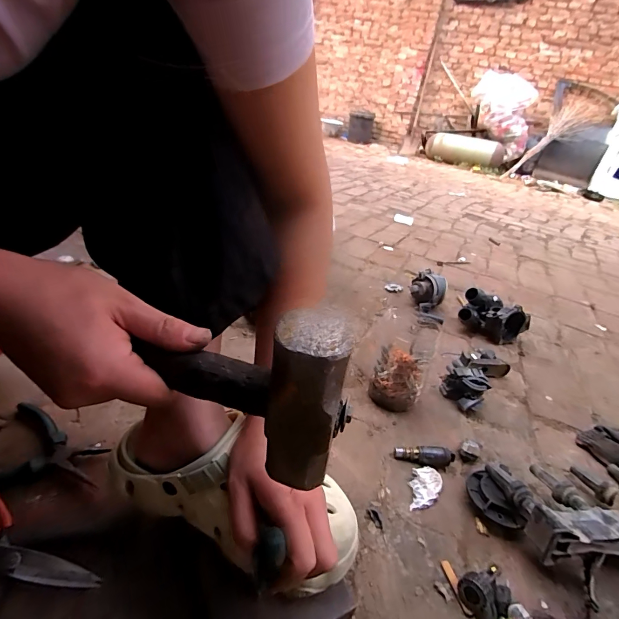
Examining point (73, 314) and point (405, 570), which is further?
point (405, 570)

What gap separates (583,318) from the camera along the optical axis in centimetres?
122.1

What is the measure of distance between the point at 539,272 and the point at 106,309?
5.784ft

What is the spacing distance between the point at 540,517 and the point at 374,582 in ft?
0.671

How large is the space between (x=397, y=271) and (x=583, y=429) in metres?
0.697

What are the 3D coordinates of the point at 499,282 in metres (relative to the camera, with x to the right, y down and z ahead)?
(0.681, -0.099, 1.340)

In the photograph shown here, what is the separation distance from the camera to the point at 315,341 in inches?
7.36

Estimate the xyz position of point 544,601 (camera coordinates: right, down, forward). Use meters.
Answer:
(0.261, 0.324, 0.422)

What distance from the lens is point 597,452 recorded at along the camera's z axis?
638 mm

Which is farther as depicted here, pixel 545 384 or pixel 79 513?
pixel 545 384

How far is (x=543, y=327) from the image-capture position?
1075 mm

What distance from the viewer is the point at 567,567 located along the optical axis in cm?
46.8

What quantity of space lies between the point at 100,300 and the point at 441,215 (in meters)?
2.368

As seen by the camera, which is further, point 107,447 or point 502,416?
point 502,416

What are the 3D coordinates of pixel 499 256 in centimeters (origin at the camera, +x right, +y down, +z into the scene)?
(85.0, -24.0, 166.5)

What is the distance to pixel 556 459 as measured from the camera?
62.7 cm

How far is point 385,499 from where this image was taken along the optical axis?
0.508 meters

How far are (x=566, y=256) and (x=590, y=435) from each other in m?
1.647

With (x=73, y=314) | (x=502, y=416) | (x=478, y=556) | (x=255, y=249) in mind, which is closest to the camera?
(x=73, y=314)

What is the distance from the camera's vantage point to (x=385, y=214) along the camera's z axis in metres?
2.014

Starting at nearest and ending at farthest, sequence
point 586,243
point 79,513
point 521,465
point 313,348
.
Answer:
point 313,348 → point 79,513 → point 521,465 → point 586,243

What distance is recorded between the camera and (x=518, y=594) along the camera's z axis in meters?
0.423

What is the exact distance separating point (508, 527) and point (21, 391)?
0.710 m
